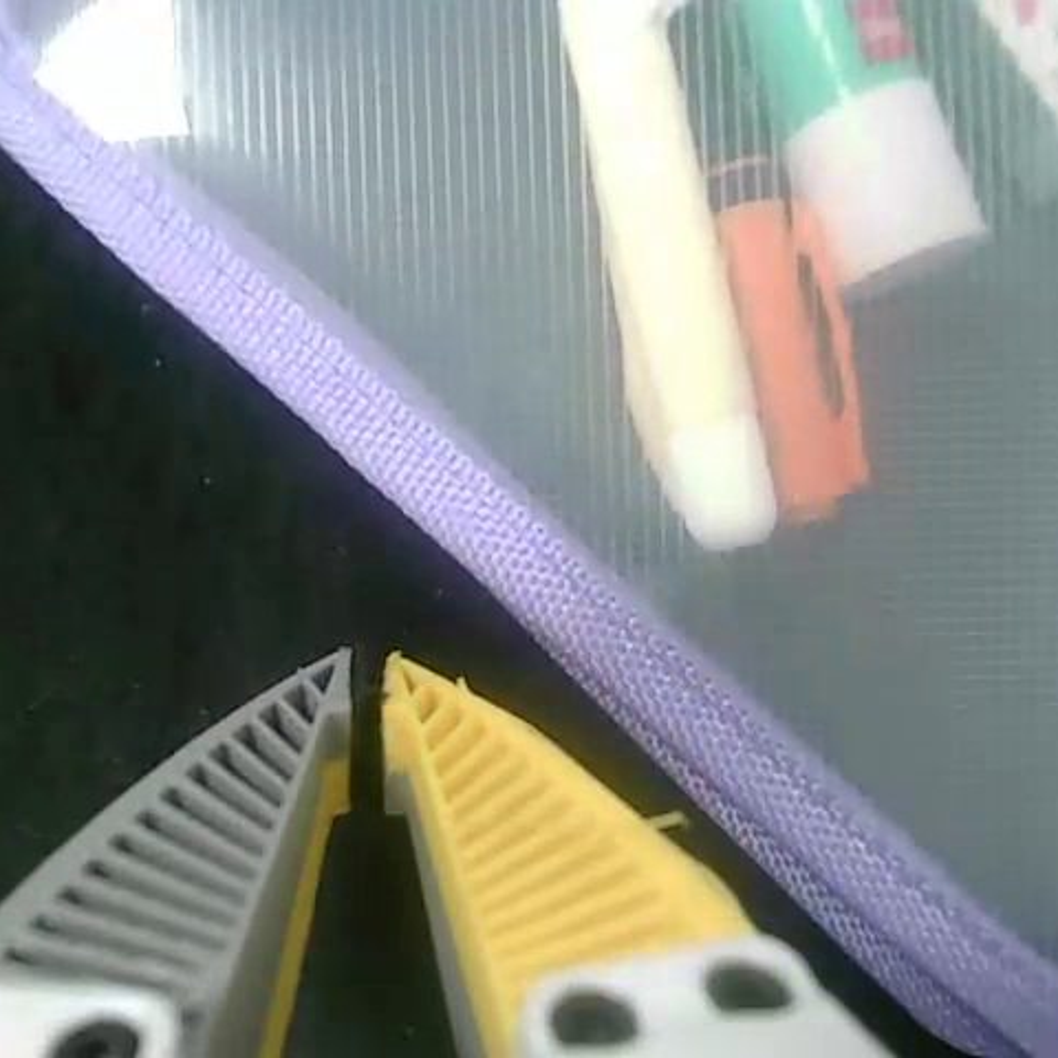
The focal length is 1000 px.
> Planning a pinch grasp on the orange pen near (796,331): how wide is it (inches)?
roughly 0.6 inches
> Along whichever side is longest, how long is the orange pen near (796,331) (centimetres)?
It comes to about 5.2 centimetres.
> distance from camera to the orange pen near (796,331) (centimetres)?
Maybe 14.6 centimetres.
